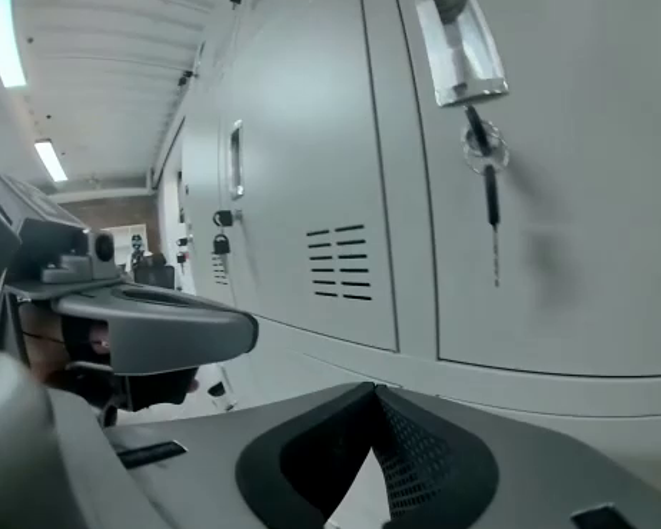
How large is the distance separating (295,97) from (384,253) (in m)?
0.18

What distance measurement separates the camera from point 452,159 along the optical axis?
0.10m

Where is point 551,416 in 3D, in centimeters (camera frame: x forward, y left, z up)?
(7.4, -13.6, -10.0)

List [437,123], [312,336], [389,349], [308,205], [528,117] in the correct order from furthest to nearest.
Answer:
[312,336] → [308,205] → [389,349] → [437,123] → [528,117]

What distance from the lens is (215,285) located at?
41.4 centimetres

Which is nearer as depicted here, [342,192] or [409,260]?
[409,260]

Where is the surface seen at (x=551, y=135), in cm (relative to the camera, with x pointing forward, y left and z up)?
(6.4, -10.6, 6.9)

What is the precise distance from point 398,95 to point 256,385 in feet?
1.52

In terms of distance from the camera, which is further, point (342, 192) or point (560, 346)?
point (342, 192)

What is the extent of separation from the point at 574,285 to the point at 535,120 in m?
0.09

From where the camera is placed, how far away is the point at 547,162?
2.70 inches

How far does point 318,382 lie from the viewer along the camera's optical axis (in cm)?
23.2

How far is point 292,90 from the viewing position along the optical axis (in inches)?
7.38

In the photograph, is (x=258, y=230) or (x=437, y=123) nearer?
(x=437, y=123)

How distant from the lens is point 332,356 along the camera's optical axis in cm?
20.5

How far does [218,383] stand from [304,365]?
1.48 meters

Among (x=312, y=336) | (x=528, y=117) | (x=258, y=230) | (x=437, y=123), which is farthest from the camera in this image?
(x=258, y=230)

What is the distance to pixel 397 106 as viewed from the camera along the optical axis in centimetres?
12.0

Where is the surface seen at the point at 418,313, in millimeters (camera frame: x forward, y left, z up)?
(134, -58, -34)

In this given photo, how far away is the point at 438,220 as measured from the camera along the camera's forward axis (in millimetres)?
116

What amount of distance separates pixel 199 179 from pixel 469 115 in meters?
0.48

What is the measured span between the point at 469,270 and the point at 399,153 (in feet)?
0.28

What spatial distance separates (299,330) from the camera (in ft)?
0.77
